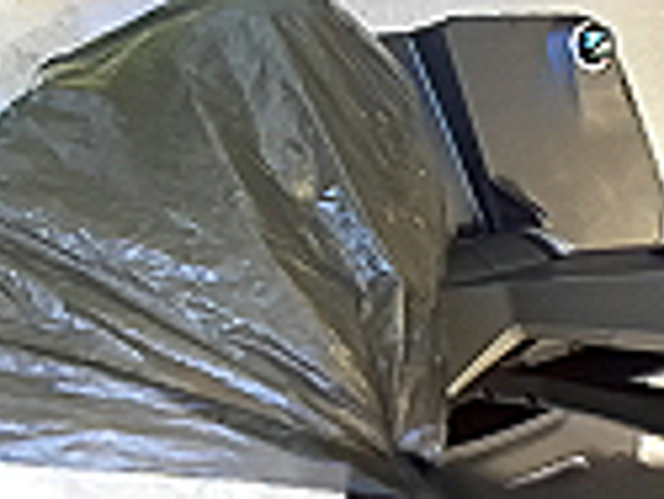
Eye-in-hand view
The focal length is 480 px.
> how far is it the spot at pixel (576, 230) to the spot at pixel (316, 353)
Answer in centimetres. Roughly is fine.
47 cm
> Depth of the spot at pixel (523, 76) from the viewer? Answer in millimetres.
531 mm
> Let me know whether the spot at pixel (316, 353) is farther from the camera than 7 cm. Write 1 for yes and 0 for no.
1
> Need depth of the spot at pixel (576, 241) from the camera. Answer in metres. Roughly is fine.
0.53 m
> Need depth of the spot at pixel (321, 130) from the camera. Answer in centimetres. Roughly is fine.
17 cm
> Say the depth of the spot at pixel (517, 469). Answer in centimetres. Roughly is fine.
50 cm
